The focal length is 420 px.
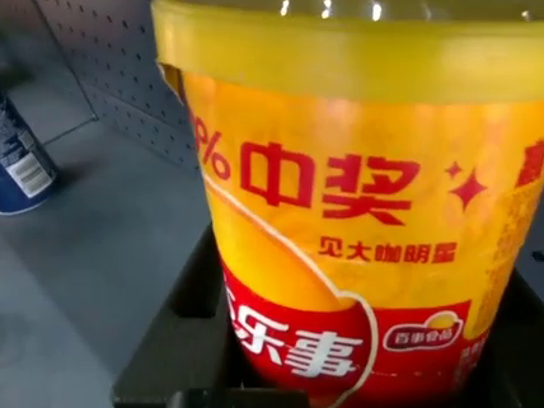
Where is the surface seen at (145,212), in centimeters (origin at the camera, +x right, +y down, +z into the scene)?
(-10.2, 0.8, 34.9)

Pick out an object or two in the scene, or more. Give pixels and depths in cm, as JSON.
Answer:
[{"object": "chip can", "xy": [381, 172], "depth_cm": 4.9}]

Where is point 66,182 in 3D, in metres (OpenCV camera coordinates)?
(-0.186, -0.019, 0.396)

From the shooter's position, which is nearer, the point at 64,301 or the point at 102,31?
the point at 64,301

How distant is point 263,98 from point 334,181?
13 millimetres

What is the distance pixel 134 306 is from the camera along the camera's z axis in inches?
11.07

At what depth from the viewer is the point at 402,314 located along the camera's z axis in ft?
0.200

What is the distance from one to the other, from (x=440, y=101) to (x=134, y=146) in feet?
1.357

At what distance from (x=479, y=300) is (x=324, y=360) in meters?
0.027

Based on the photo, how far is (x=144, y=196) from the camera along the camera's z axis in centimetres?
36.5

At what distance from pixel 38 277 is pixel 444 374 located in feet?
1.031

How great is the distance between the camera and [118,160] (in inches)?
16.16

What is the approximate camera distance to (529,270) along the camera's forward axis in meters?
0.178

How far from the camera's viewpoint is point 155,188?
1.214ft

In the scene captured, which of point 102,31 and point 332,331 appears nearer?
point 332,331

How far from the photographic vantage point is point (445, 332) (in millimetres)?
64

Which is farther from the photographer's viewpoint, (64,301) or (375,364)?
(64,301)

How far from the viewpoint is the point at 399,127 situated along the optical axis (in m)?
0.045
